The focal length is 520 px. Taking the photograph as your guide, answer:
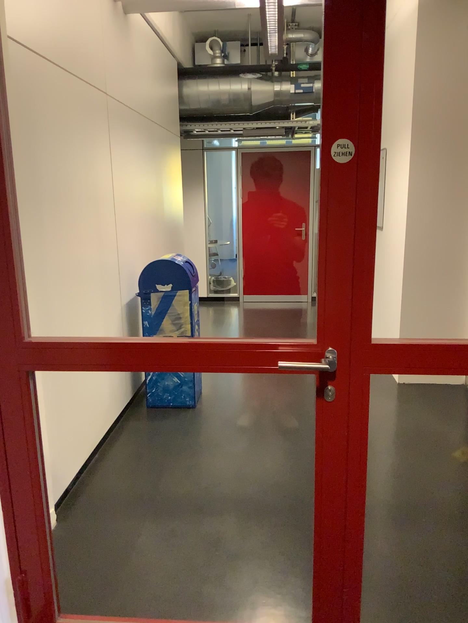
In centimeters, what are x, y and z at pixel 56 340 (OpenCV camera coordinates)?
(-54, 9, 156)

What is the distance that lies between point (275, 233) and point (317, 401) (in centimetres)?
186

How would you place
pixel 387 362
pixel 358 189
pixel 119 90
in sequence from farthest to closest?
1. pixel 119 90
2. pixel 387 362
3. pixel 358 189

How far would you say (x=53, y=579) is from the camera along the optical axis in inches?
71.4

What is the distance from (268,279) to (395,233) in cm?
172

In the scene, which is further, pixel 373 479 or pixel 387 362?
pixel 373 479

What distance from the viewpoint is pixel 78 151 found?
278 cm

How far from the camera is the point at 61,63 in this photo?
2.58m

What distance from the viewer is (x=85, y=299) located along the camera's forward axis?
290 cm

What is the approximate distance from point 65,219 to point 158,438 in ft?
4.94

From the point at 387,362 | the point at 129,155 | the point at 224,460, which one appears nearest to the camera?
the point at 387,362

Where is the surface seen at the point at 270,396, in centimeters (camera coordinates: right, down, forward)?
(27, 66, 393)

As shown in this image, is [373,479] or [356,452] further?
[373,479]

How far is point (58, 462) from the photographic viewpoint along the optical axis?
2518mm

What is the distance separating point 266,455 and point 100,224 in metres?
1.71

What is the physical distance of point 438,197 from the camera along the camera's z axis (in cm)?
385

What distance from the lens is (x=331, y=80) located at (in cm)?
132

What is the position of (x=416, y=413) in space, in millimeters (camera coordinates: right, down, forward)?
(1243, 712, 3543)

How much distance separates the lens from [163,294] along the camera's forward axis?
3.65m

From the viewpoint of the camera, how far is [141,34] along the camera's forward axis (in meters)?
4.14

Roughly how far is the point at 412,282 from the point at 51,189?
283 cm

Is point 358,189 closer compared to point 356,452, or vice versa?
point 358,189

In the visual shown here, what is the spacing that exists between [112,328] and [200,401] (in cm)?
90
